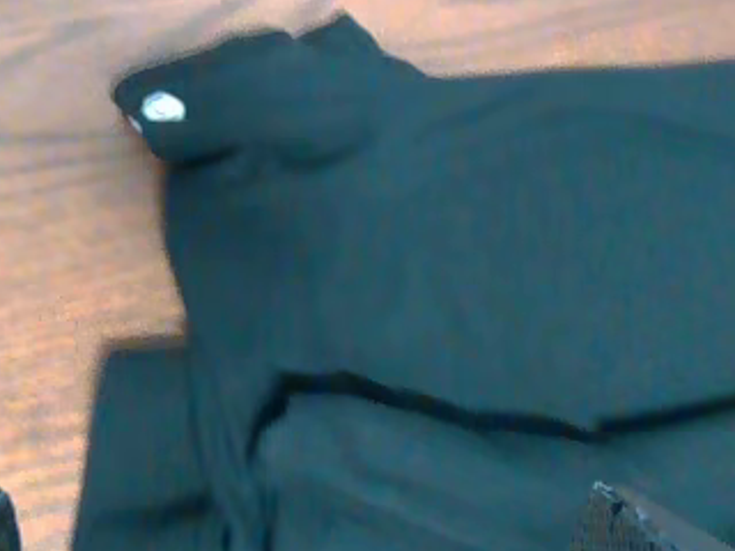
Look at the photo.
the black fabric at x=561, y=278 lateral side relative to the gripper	right
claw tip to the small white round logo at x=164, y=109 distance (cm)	32.1
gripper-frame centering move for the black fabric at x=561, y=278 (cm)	right: 14.1, down: 11.5
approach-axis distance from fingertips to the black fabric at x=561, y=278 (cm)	28.6
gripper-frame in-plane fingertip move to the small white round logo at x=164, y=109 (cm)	left: 7.1, down: 2.9
